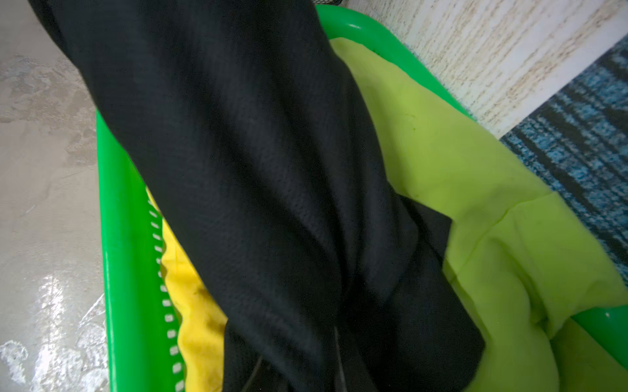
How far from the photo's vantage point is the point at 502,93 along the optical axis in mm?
167

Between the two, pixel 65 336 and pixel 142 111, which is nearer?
pixel 142 111

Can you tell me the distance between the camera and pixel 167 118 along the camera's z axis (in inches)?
2.50

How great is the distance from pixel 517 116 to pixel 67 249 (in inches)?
15.21

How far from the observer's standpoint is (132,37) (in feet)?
0.202

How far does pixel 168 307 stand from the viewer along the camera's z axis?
112mm

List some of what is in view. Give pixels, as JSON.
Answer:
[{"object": "black mesh", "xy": [254, 170]}]

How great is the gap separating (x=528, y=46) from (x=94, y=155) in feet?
1.303

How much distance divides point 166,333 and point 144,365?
13 millimetres

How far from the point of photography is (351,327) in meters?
0.107

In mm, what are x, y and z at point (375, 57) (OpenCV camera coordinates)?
(59, -115, 198)

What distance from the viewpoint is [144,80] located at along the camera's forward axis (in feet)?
0.207

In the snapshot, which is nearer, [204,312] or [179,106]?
[179,106]

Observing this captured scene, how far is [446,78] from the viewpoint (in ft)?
0.663

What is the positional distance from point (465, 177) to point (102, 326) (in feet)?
0.964

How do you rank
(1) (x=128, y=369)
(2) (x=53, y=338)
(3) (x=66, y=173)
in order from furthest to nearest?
(3) (x=66, y=173) → (2) (x=53, y=338) → (1) (x=128, y=369)

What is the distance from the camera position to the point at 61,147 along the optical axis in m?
0.238

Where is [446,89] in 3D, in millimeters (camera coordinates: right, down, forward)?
(127, -91, 205)
